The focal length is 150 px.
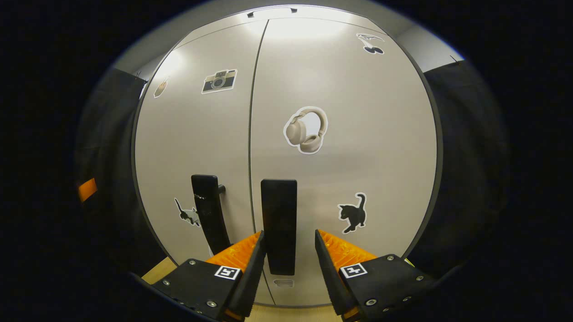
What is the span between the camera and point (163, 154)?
0.177m

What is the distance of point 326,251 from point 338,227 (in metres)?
0.076

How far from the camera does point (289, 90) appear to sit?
0.159 m

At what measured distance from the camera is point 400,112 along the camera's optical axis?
0.149 meters

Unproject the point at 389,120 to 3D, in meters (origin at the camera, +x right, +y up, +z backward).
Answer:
(0.135, 0.062, -0.151)

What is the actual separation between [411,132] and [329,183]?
0.152m

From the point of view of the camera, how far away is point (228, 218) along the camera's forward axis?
17.2 cm

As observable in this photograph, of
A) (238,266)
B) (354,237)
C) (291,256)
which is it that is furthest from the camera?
(354,237)

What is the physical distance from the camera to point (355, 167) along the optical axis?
15.5 centimetres

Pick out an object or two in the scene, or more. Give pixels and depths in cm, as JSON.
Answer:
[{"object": "black cat sticker", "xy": [353, 214], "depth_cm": 15.7}]

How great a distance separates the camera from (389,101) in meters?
0.150

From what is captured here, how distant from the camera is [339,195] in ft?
0.516

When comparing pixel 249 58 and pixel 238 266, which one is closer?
pixel 238 266

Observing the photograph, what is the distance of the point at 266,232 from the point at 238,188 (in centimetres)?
7.2

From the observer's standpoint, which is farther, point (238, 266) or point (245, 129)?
point (245, 129)

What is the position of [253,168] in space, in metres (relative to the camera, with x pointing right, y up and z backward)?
(-0.038, -0.010, -0.164)

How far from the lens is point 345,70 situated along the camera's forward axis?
153mm

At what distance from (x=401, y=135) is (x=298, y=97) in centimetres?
14.9
